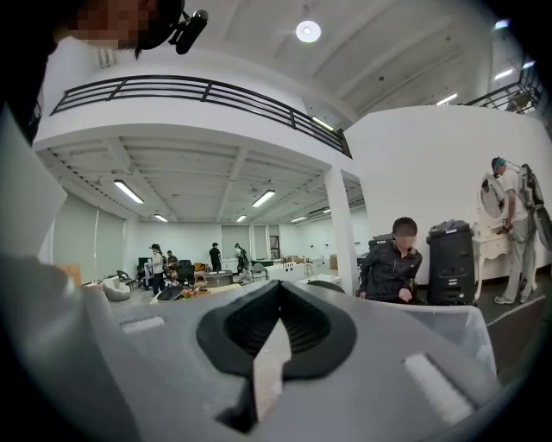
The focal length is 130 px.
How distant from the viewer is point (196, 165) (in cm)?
200.0

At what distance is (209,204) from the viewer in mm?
3962

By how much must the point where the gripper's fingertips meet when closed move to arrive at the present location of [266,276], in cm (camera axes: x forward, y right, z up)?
(400.5, -44.8, -192.8)

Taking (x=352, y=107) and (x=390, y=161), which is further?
(x=352, y=107)

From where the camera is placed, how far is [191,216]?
197.76 inches

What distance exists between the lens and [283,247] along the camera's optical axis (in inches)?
223.36

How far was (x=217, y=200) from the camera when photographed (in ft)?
12.299

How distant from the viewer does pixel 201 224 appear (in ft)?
17.426

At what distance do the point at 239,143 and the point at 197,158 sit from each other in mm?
971

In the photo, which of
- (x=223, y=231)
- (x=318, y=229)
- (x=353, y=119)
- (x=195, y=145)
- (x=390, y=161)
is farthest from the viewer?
(x=318, y=229)

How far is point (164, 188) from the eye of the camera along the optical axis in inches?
99.62

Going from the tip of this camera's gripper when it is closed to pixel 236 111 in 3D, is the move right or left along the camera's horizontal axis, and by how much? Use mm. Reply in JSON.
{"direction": "left", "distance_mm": 546}

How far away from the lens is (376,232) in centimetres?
219.2

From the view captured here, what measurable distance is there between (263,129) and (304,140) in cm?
72.8

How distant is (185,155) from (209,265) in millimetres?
4952

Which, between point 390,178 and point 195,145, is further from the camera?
point 390,178

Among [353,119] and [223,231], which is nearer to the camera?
[353,119]

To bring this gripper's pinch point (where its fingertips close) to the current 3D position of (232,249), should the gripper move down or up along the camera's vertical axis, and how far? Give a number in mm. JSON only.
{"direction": "down", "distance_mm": 1404}

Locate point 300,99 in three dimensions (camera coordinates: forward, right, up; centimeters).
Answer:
(275.4, 55.6, 314.0)

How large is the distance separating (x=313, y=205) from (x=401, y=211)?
3.494m

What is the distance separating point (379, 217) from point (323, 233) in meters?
4.233

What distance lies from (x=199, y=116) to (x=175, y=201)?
3.307 meters

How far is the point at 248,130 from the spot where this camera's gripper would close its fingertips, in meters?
1.713

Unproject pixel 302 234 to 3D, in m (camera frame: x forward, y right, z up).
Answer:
(6.085, 1.073, -0.806)

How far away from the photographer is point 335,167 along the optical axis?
214.0 centimetres

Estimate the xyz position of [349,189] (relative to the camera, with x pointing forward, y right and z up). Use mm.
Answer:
(3764, 2200, 877)

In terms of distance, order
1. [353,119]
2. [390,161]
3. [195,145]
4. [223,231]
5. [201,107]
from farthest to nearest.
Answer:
[223,231]
[353,119]
[390,161]
[195,145]
[201,107]
